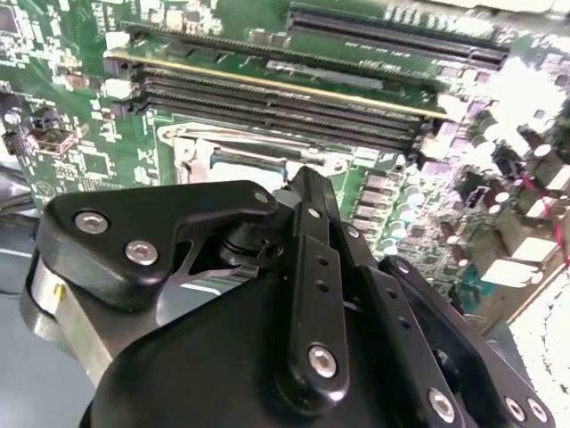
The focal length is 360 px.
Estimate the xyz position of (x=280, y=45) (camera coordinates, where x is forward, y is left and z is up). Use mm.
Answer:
(155, 1, 73)

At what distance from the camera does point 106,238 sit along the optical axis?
0.070m

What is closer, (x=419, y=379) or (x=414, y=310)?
(x=419, y=379)

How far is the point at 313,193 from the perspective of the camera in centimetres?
13.5

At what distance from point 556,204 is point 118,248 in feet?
0.647

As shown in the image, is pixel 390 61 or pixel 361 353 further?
pixel 390 61

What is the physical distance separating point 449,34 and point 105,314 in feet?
0.513

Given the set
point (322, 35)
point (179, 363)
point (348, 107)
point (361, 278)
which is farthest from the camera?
point (348, 107)

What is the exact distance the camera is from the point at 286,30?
0.495ft

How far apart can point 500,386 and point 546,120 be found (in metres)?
0.138

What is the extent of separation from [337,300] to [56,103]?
0.188 m

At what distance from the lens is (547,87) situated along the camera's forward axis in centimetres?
15.4

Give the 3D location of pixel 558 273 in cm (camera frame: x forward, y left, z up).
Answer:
(17.4, -13.8, -3.0)

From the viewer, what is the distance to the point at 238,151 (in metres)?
0.186

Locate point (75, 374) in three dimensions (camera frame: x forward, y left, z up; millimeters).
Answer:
(207, 123, -96)

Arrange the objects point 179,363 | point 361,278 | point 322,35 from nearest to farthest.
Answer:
1. point 179,363
2. point 361,278
3. point 322,35

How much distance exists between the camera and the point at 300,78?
138 millimetres

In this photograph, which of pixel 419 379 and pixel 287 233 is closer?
pixel 419 379

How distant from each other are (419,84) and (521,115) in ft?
0.174

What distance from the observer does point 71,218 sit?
7.0 centimetres

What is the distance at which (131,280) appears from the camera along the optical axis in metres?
0.065

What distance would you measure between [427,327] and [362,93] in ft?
0.288

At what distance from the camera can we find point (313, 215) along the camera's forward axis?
0.118m
